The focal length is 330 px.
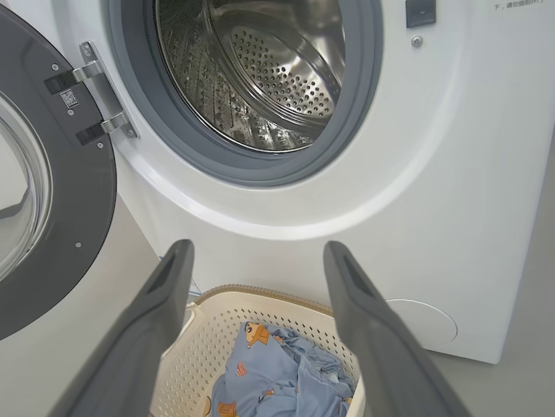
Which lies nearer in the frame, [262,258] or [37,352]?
[262,258]

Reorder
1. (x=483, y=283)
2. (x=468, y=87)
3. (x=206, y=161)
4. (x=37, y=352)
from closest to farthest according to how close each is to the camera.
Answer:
(x=468, y=87), (x=483, y=283), (x=206, y=161), (x=37, y=352)

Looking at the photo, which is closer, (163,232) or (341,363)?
(341,363)

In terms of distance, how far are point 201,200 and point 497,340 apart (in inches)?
16.56

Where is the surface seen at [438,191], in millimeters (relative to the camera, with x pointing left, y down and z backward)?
(-151, -16, -319)

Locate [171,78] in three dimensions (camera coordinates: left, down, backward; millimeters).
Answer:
(149, -183, -444)

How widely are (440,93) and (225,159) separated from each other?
0.254 m

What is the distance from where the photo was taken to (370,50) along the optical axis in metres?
0.279

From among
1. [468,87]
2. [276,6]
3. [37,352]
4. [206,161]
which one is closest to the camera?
[468,87]

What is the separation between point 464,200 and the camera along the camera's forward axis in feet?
1.029

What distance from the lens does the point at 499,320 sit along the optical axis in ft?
1.262

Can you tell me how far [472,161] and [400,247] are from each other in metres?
0.127

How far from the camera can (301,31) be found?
1.924 feet

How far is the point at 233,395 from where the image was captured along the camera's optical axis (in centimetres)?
46.1

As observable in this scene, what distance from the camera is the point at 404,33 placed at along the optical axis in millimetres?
263

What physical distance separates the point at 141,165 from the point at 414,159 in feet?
1.239

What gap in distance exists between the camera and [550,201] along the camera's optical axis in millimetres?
703

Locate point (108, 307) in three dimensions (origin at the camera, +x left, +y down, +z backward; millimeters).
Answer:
(400, 236, -750)

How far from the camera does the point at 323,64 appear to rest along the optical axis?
603mm

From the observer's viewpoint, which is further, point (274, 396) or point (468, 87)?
point (274, 396)

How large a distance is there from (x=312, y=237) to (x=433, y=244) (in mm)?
140

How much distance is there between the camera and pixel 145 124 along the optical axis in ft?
1.417

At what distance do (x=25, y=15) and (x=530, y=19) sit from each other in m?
0.558
